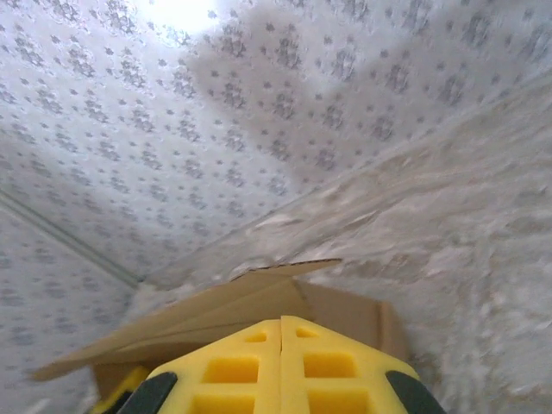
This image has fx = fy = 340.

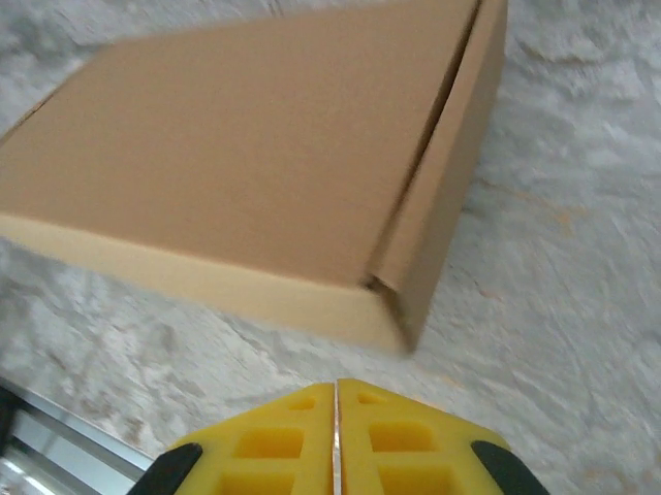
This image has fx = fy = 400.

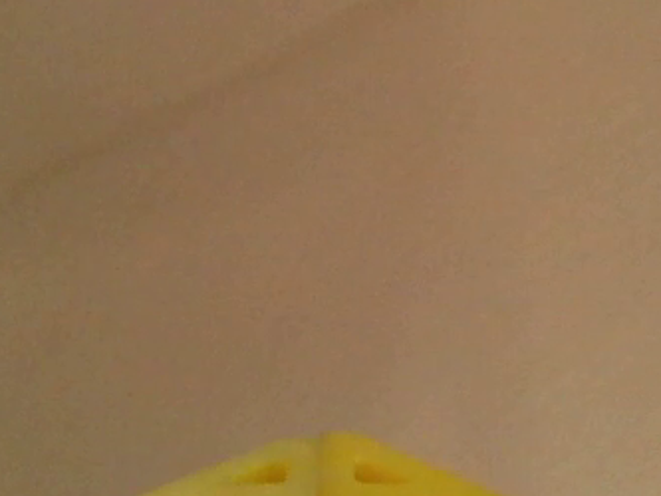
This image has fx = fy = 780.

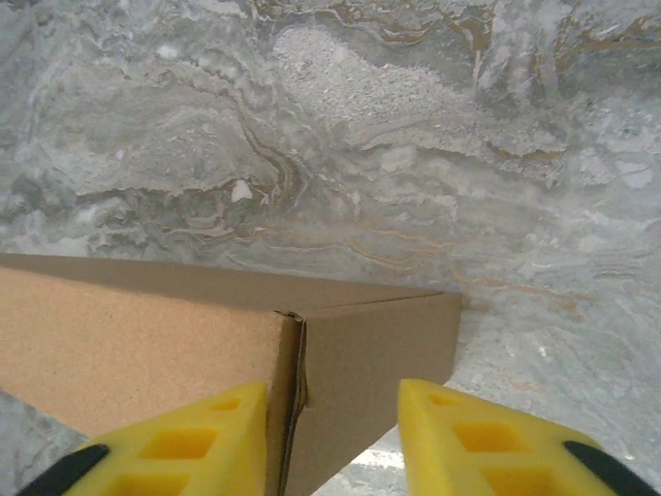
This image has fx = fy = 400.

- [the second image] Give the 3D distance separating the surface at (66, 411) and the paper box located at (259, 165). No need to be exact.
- 298 mm.
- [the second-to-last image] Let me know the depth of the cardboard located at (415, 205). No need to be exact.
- 202 mm.
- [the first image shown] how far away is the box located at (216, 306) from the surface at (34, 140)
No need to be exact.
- 663 mm.
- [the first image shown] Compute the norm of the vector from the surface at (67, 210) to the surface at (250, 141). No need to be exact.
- 509 mm.
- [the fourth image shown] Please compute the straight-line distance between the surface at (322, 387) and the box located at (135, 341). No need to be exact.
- 61 mm.
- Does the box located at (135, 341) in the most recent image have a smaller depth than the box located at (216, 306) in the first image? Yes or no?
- Yes.
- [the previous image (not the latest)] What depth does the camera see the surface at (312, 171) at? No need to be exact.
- 194 mm.
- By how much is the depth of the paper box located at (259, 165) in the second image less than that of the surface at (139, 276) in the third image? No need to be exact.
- 33 mm.
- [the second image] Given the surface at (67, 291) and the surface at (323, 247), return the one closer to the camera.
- The surface at (323, 247).
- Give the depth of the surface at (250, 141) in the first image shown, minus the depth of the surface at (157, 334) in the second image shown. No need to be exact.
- 334 mm.
